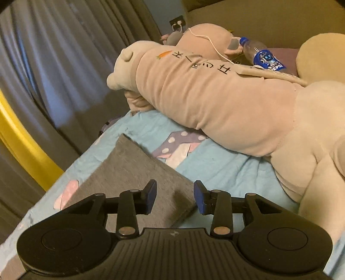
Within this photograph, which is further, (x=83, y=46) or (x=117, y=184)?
(x=83, y=46)

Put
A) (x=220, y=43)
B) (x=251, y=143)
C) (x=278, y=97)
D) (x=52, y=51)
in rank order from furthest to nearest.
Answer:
1. (x=52, y=51)
2. (x=220, y=43)
3. (x=251, y=143)
4. (x=278, y=97)

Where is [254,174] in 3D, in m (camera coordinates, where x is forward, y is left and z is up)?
(0.210, -0.114, -0.041)

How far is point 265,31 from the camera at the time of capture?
1.501 feet

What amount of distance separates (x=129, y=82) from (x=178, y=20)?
1.11 metres

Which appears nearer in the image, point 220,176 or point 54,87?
point 220,176

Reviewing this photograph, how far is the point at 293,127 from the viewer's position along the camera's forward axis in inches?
5.79

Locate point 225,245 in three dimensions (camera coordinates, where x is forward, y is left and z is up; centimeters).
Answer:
(4.9, -1.8, -3.6)

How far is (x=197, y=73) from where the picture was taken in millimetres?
256

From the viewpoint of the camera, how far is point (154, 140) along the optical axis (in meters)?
0.38

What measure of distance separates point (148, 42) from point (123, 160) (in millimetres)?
299

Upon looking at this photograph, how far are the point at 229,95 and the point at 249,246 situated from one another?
209 mm

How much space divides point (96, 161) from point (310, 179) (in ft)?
1.60

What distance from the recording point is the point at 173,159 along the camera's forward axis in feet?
1.00

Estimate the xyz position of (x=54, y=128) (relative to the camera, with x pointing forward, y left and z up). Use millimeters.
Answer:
(933, 883, 132)

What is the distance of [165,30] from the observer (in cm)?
119.9

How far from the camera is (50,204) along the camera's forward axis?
0.40 metres

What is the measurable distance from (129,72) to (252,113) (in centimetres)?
29.1

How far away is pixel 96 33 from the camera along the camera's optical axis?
37.11 inches

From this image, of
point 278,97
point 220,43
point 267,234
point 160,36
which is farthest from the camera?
point 160,36

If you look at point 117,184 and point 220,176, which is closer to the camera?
point 220,176

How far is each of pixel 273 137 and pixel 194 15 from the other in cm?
91.2

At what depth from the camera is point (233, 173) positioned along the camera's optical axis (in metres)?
0.22
